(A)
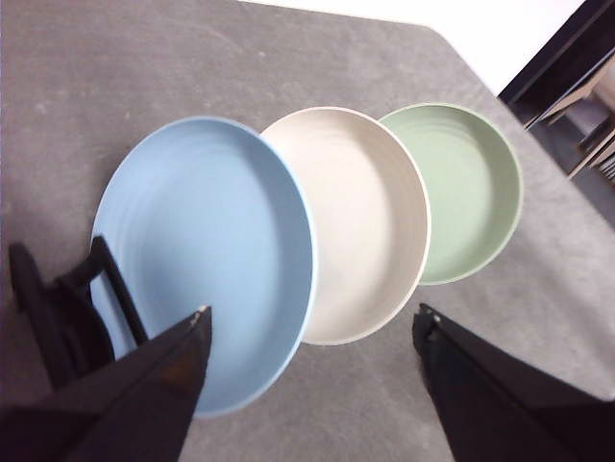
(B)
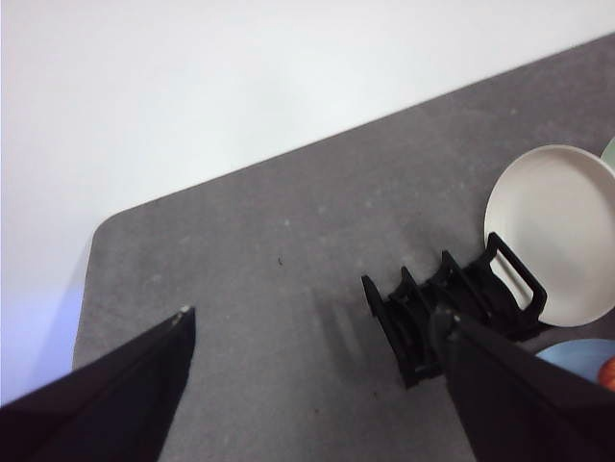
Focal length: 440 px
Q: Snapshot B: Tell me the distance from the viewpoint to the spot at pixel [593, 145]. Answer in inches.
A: ~27.6 inches
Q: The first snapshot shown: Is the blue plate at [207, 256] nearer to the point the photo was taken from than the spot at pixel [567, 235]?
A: Yes
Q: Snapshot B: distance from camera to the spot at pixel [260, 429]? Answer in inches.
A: ~20.8 inches
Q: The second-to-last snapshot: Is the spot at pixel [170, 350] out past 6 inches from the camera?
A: No
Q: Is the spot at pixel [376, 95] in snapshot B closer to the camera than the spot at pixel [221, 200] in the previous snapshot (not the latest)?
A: No
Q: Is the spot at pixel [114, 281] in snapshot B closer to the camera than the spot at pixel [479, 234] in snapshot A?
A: No
